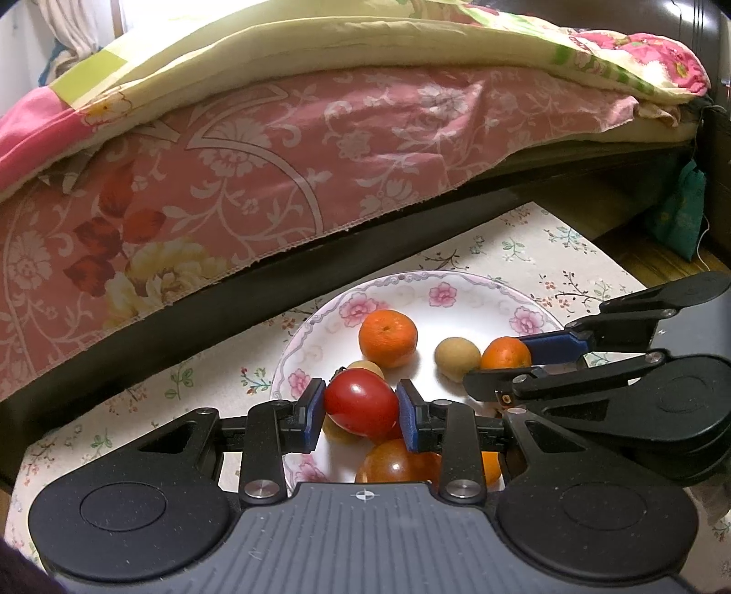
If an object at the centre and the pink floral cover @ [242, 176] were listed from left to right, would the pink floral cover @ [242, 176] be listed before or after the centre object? before
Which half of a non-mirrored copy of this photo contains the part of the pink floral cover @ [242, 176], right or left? left
